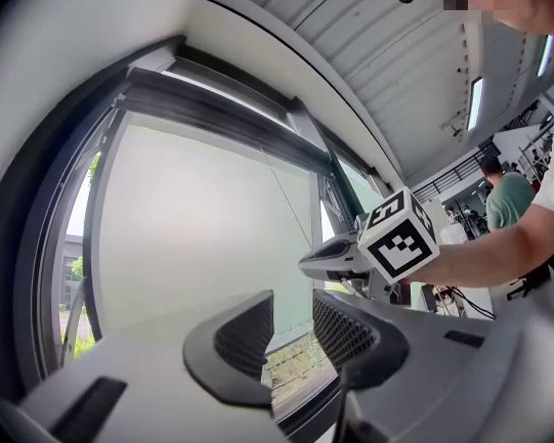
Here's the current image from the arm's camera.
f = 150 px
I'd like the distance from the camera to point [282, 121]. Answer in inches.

40.0in

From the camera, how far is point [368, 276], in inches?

6.9in

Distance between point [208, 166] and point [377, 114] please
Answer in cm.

212.1cm

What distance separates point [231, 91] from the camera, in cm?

77.1cm

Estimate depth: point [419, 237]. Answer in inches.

4.5in

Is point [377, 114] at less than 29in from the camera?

No

